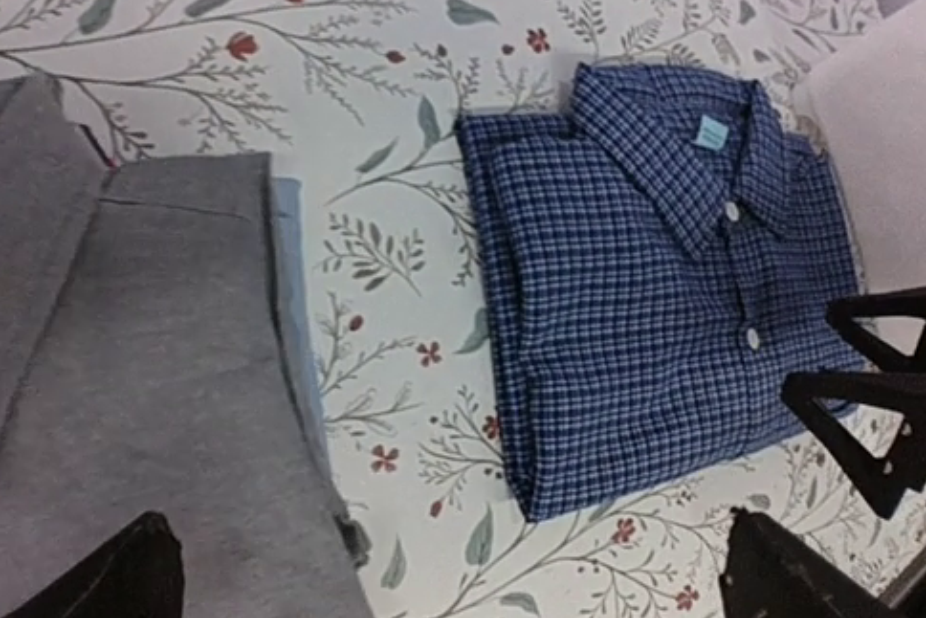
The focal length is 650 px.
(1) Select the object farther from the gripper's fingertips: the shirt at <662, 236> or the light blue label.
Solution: The light blue label
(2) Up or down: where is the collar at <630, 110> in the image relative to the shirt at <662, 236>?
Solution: Up
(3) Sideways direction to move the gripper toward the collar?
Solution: Right
